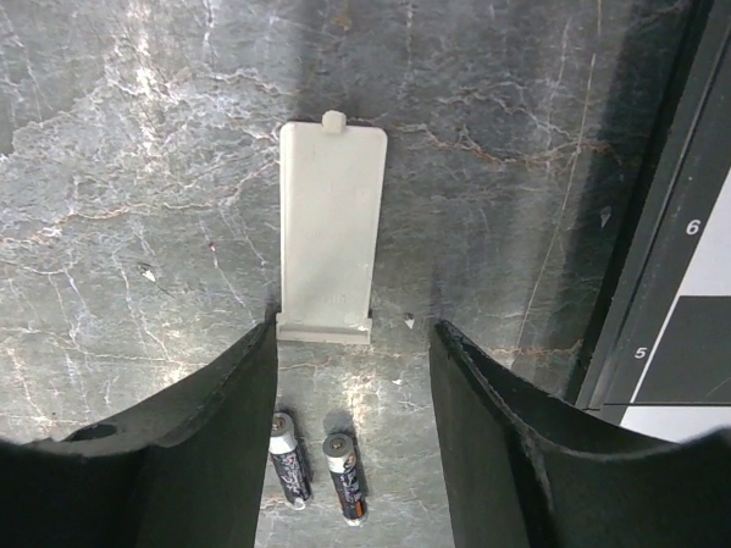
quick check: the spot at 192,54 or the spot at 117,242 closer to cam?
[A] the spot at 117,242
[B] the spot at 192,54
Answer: [B]
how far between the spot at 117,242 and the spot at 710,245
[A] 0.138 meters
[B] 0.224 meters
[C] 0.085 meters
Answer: [A]
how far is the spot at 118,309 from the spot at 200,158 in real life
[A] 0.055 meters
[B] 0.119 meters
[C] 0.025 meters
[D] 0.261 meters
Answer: [A]
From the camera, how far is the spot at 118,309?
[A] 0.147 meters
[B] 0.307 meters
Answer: [A]
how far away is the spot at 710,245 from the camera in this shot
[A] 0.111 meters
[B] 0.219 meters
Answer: [A]
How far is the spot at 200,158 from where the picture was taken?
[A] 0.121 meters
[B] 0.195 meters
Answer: [A]
